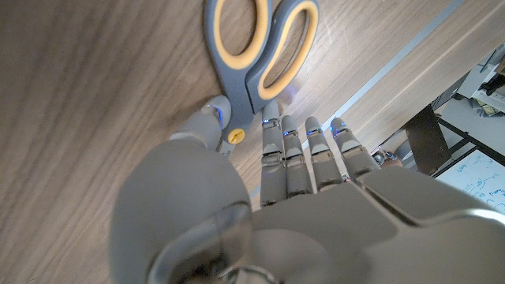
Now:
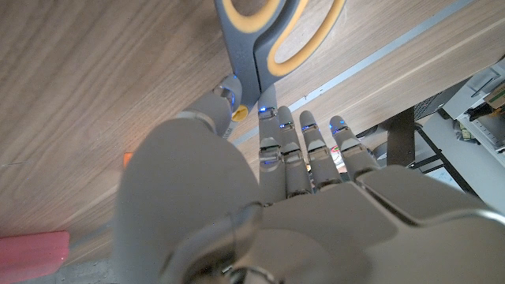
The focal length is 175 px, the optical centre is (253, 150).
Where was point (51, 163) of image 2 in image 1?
[70, 267]
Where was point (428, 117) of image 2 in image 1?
[445, 104]
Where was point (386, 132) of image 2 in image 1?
[404, 131]
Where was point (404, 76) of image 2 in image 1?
[417, 79]
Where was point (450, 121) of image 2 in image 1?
[466, 100]
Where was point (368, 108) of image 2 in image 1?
[386, 118]
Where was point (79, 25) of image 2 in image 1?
[84, 134]
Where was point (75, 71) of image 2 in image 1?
[85, 176]
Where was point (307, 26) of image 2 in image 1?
[311, 65]
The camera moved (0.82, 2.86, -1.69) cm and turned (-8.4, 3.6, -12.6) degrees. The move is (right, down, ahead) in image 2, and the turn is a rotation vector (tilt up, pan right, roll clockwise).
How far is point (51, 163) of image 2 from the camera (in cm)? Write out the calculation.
Same point in image 1: (70, 267)
Lens distortion: small, but non-square pixels can throw off triangulation
Depth ≈ 21.2 cm
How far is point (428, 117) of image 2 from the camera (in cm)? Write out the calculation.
Same point in image 1: (445, 104)
Lens distortion: small
With the camera's turn undone = (445, 104) rotated by (8.4, -3.6, 12.6) degrees = (435, 121)
Shift in x = 435 - 428 = 7 px, too small to triangulate
Depth ≈ 83.1 cm
